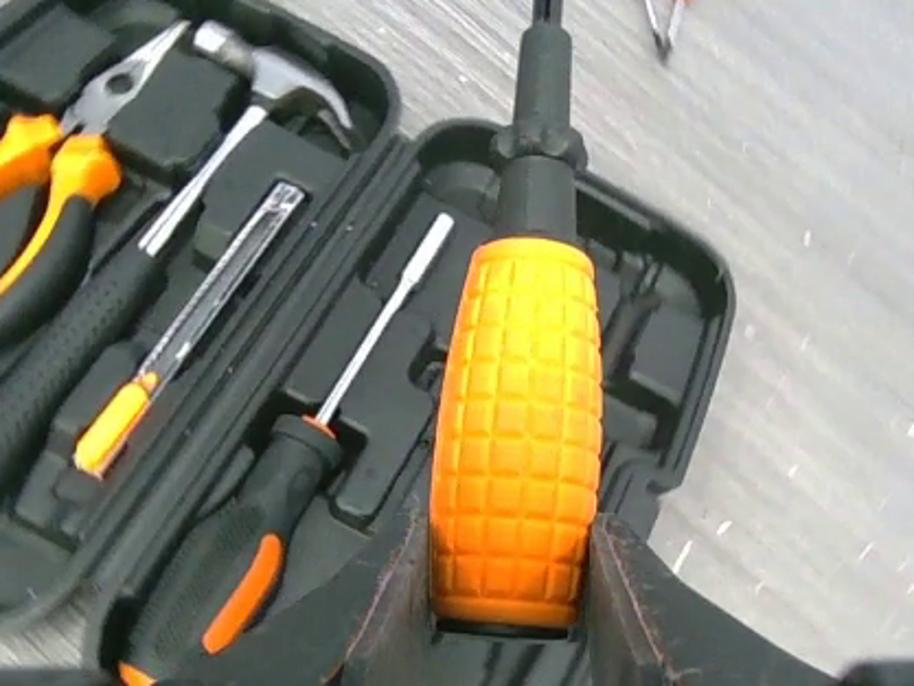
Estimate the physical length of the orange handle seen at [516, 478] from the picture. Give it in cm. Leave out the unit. 6.0
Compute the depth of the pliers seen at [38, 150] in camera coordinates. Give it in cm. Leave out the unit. 30.4
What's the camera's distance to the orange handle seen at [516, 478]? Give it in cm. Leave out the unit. 12.9
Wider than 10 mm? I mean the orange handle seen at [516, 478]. yep
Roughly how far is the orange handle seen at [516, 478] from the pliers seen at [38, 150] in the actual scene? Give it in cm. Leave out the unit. 26.7
